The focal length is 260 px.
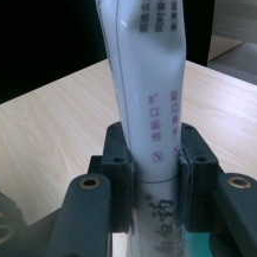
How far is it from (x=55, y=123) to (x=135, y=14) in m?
0.417

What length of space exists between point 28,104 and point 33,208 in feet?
0.899

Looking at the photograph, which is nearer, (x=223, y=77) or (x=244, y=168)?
(x=244, y=168)

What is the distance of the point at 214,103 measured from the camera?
0.425m

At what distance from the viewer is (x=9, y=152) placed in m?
0.418

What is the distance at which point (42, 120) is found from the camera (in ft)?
1.560

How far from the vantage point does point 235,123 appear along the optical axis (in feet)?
1.239

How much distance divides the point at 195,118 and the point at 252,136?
0.282 feet

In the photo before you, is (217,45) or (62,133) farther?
(217,45)

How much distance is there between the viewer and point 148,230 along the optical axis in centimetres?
8.9

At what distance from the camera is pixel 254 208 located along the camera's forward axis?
60 mm

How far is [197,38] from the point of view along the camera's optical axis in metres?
1.234

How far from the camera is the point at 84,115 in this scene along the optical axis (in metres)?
0.465

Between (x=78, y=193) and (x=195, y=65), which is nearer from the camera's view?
(x=78, y=193)

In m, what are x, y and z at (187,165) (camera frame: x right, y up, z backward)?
(0.018, -0.011, -0.078)

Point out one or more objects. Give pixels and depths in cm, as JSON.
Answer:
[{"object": "white toothpaste tube", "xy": [145, 56], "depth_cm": 6.7}]

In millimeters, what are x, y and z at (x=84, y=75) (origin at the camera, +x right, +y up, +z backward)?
(-102, 124, -595)
